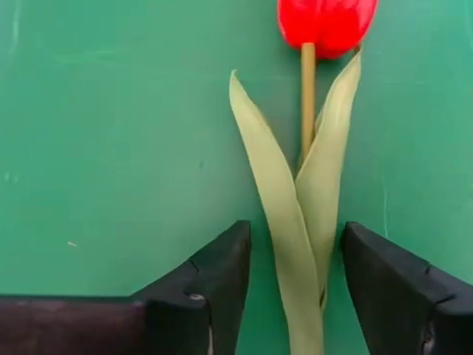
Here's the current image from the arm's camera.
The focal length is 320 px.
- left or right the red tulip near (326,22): Right
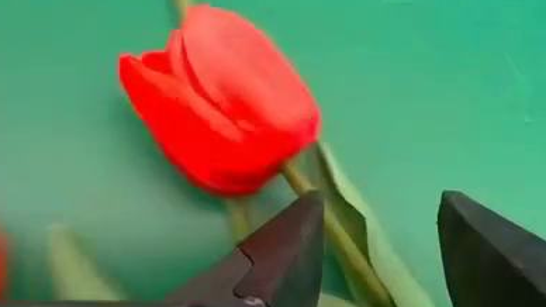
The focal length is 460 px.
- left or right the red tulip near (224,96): Left
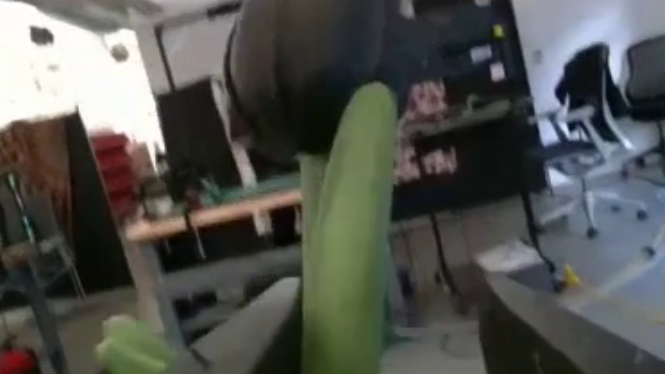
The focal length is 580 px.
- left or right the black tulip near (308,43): Left
